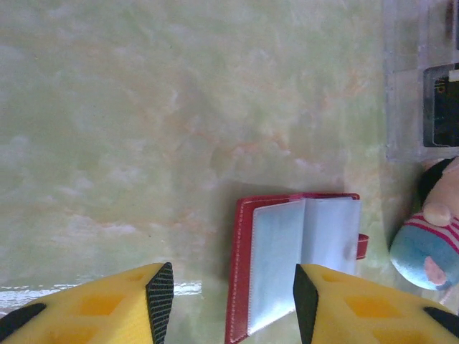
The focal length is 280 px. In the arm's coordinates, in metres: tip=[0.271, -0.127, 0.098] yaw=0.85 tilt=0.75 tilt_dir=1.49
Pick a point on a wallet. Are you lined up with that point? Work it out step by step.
Wallet: at (282, 231)
Spot straight below the gripper: (145, 211)
Offset right in the picture: about 0.101 m
Offset up in the picture: about -0.026 m
Picture right, in the arm's axes = (cos(yaw), sin(yaw)) = (cos(0.85), sin(0.85)) = (0.660, 0.751)
Picture up, in the arm's axes = (-sin(yaw), cos(yaw)) = (-0.751, 0.660)
Move = offset right * picture right + offset up * picture up = 0.101 * (0.660, 0.751) + (-0.026) * (-0.751, 0.660) = (0.086, 0.059) m
New position = tip + move = (0.271, -0.127) + (0.086, 0.059) = (0.357, -0.068) m
Distance to move = sqrt(0.086^2 + 0.059^2) = 0.104 m
Lined up (within 0.02 m)? 0.104 >= 0.02, so no
